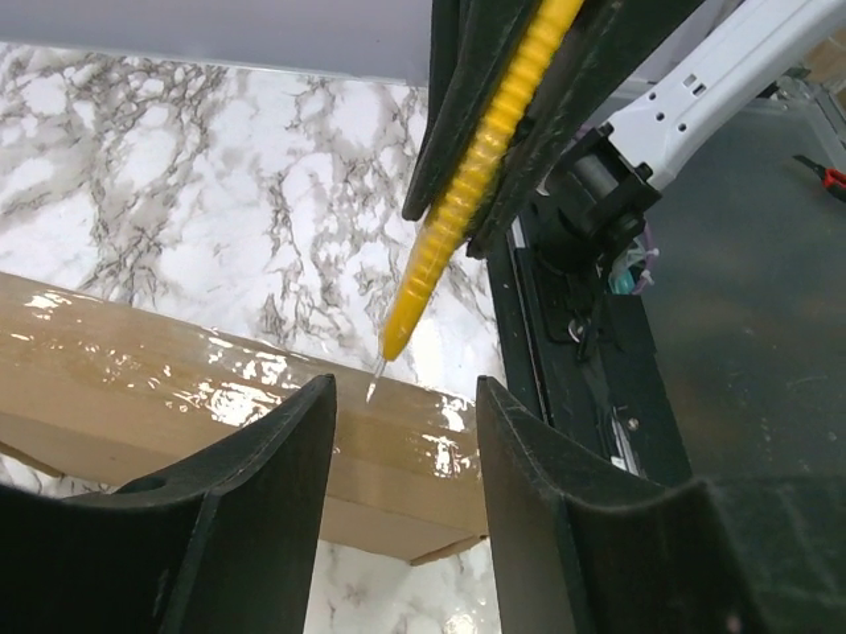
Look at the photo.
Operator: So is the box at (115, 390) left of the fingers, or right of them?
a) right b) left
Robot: b
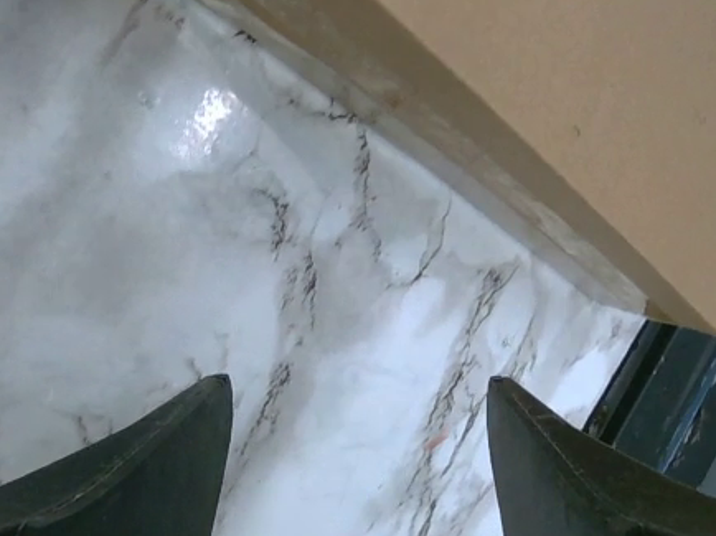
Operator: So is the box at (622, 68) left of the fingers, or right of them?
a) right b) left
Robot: a
